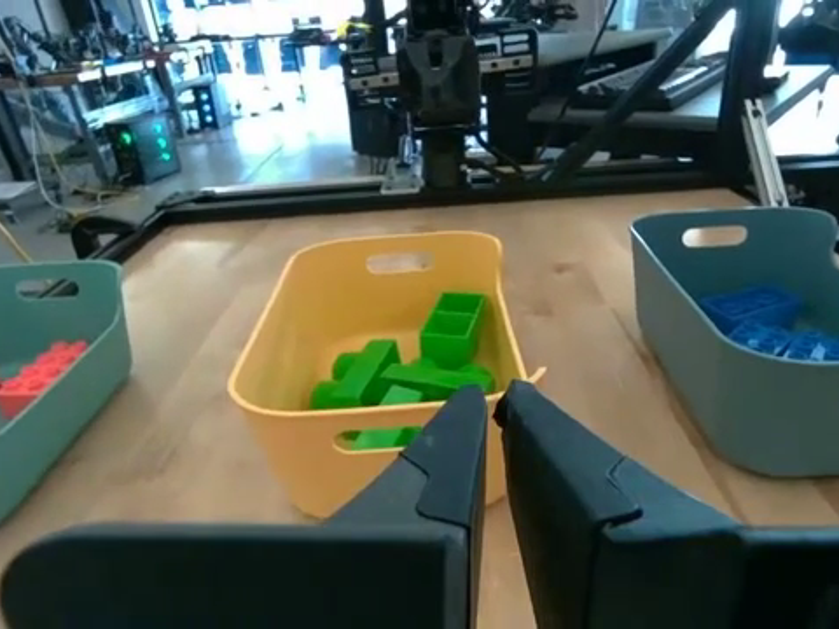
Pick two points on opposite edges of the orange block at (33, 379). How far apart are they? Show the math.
Physical size ≈ 6.7 cm
Opposite edges: (0, 408), (78, 340)
Apparent size = √((78 - 0)² + (408 - 340)²) = 103 px
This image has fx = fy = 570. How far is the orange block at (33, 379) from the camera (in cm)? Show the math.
Distance from the camera = focal length · physical size / apparent size = 570 · 6.7 / 103 = 37.1 cm
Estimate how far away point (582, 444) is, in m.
0.08
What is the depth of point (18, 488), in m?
0.29
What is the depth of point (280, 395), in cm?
30.9
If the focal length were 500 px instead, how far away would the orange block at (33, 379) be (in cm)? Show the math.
Distance from the camera = focal length · physical size / apparent size = 500 · 6.7 / 103 = 32.5 cm
